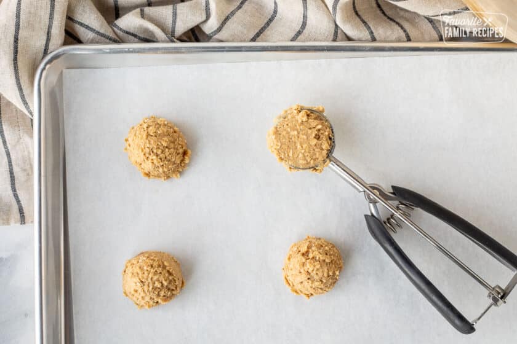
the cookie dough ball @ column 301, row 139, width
My estimate is 5 centimeters.

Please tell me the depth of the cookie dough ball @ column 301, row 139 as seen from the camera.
Estimated at 45 centimeters.

